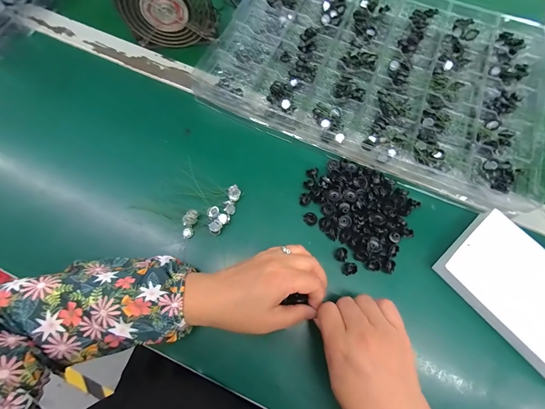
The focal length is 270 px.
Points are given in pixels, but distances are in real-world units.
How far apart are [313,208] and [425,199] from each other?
0.144 meters

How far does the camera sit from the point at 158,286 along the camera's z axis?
240 mm

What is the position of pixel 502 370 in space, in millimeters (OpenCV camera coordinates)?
(253, 181, 296)

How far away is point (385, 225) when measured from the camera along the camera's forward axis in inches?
12.69

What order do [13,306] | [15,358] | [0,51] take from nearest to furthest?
[15,358], [13,306], [0,51]

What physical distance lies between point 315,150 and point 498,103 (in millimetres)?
257

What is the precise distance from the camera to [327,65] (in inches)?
15.15

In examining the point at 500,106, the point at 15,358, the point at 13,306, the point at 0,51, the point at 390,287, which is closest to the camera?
the point at 15,358

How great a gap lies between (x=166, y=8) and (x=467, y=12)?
0.446 metres

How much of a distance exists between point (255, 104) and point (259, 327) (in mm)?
271

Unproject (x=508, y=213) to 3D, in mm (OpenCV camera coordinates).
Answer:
(283, 11, 324)

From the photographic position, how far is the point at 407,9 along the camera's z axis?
1.393 ft

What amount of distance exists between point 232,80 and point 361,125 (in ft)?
0.607

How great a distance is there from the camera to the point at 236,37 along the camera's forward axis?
39.5 centimetres

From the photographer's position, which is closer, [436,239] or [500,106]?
[436,239]

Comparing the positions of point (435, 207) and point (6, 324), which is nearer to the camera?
point (6, 324)

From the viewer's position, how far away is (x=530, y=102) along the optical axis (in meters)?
0.367

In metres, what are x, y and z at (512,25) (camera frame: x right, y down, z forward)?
(0.365, -0.273, 0.412)

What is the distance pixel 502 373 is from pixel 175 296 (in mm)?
361

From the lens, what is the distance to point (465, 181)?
13.14 inches

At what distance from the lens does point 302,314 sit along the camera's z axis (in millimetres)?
264

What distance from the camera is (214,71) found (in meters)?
0.373

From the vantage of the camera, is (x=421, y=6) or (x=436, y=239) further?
(x=421, y=6)
